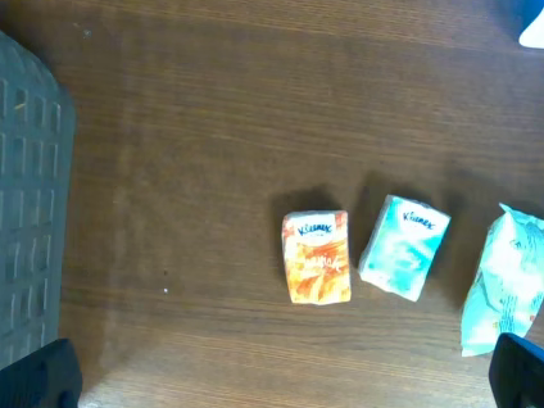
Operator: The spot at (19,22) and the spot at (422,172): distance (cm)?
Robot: 39 centimetres
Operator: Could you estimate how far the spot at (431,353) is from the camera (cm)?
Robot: 37 centimetres
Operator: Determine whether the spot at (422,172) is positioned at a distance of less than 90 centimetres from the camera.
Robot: yes
